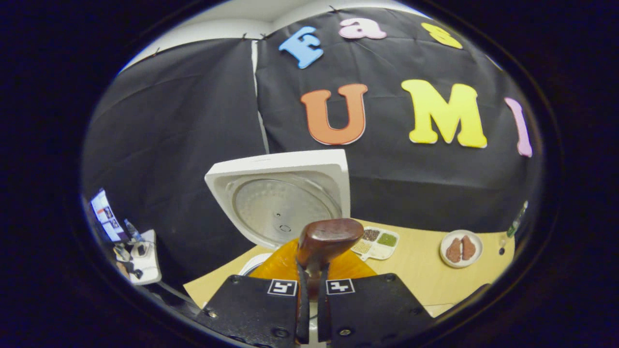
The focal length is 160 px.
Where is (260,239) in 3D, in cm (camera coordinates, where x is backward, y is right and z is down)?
(-24.9, -9.3, 12.7)

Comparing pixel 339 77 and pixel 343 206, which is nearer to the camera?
pixel 343 206

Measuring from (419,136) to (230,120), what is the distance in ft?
2.743

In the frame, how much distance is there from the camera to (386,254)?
0.403 meters

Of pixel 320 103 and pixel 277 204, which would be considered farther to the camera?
pixel 320 103

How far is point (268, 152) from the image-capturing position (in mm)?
832

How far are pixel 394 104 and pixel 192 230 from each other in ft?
4.718

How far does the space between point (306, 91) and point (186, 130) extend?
0.709m

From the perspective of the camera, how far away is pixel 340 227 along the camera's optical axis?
2.97 inches

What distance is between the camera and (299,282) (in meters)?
0.073

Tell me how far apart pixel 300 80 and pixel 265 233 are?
0.761 meters

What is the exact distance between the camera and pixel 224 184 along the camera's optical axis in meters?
0.195

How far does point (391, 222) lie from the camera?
0.629m

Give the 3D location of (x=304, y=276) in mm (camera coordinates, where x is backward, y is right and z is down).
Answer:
(-80, -5, 71)

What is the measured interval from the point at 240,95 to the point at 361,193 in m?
0.787

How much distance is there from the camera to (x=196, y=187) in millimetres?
718

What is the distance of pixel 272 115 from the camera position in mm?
748

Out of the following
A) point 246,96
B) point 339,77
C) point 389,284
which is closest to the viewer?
point 389,284

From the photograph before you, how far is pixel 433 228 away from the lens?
1.685ft

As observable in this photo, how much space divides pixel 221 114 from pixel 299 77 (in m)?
0.445

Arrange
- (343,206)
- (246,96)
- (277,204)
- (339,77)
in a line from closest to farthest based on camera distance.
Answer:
(343,206) → (277,204) → (339,77) → (246,96)

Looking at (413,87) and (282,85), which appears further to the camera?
(282,85)

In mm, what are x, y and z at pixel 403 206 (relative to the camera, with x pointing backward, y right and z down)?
(-584, 399, 145)
